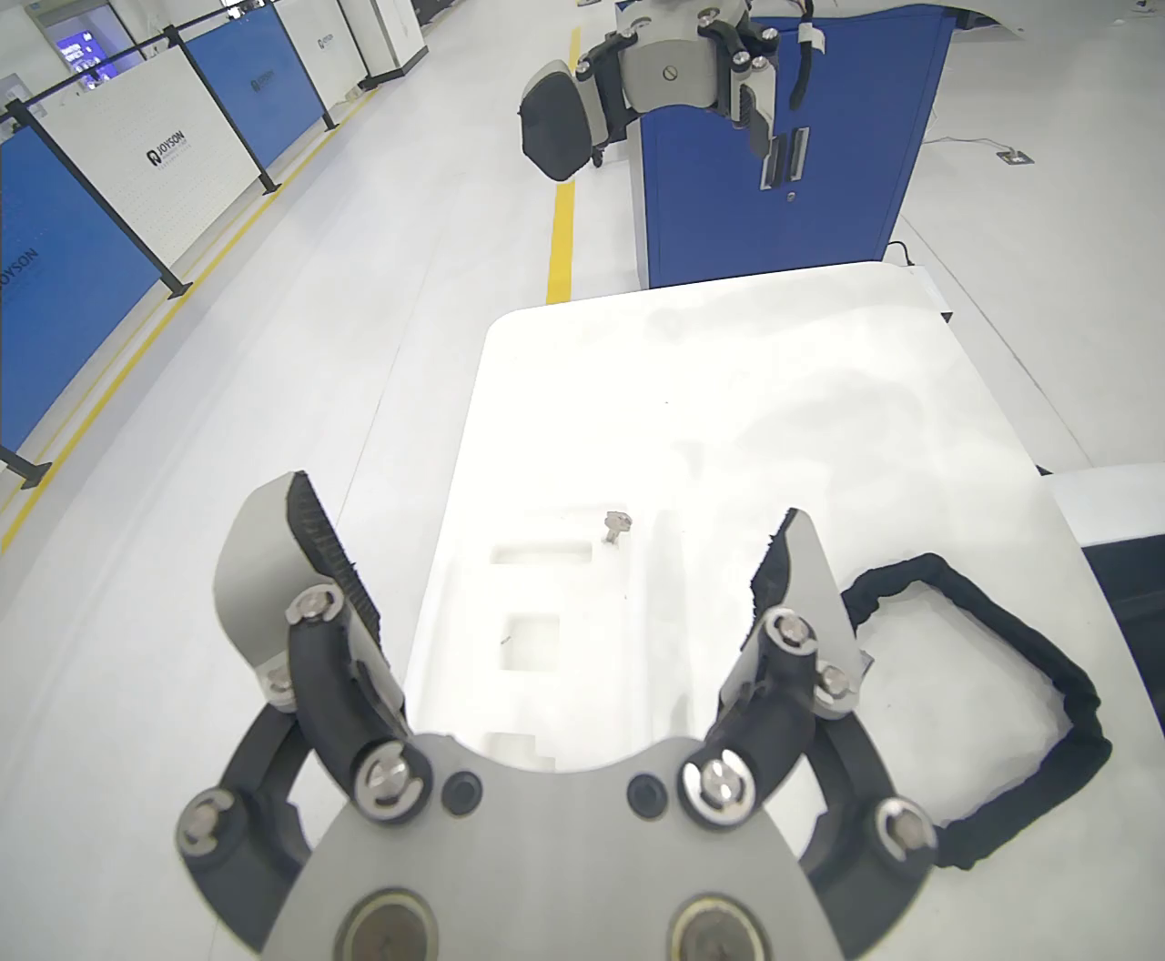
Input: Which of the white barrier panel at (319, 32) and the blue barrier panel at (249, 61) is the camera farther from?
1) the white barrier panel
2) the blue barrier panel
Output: 1
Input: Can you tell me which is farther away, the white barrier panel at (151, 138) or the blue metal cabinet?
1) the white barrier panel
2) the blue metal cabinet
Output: 1
